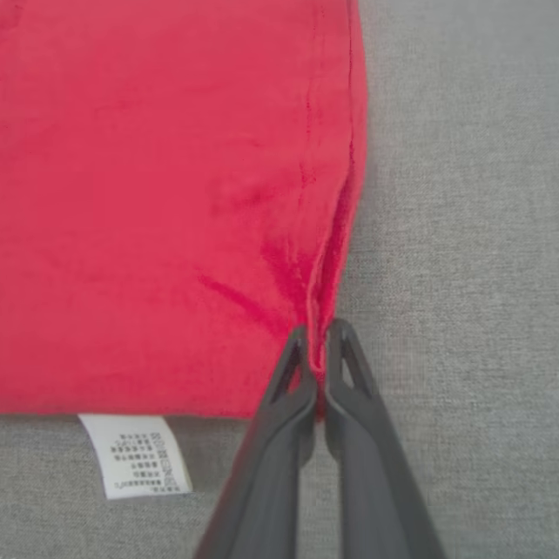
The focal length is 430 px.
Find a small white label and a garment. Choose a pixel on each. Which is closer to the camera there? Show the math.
Small white label: pixel (144, 437), depth ≈ 13.0 cm
Garment: pixel (62, 145), depth ≈ 19.4 cm
Comparison: 13.0 < 19.4
Closer: small white label
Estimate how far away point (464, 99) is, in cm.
17.1
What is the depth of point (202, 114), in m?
0.19
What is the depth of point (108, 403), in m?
0.14
